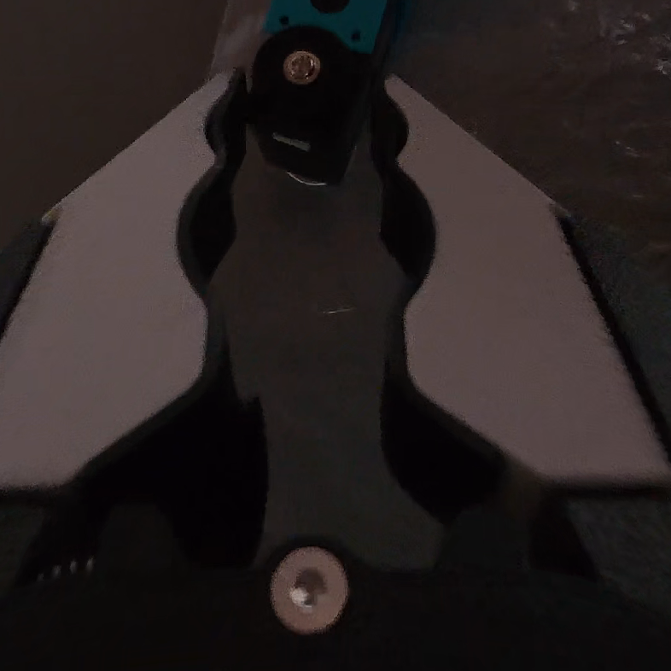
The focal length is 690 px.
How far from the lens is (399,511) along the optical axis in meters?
0.169

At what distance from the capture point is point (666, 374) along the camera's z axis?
7.7cm

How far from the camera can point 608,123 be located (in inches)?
6.78

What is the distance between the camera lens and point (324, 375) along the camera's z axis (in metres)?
0.171

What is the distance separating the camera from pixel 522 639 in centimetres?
5.7

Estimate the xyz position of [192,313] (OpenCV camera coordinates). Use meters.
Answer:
(-0.016, -0.004, 0.082)

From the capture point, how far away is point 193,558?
170mm

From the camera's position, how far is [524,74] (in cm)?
17.3

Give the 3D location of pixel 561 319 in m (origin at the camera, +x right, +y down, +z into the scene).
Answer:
(0.026, -0.003, 0.082)

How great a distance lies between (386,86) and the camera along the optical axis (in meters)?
0.119

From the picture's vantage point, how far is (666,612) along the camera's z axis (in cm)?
6.3
